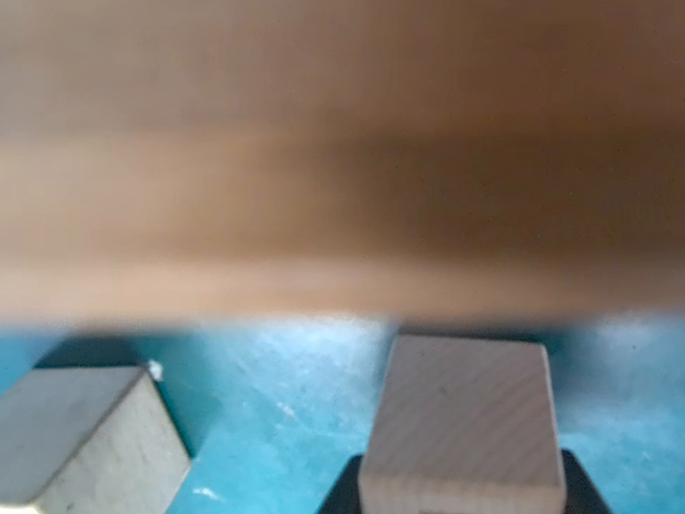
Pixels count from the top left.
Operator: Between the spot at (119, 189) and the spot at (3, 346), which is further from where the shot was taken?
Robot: The spot at (3, 346)
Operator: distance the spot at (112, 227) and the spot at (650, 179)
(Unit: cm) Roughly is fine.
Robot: 10 centimetres
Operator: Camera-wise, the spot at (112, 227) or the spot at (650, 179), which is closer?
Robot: The spot at (650, 179)
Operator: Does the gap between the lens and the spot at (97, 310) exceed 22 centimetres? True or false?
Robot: False
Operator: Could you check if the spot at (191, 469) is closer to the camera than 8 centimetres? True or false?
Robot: False
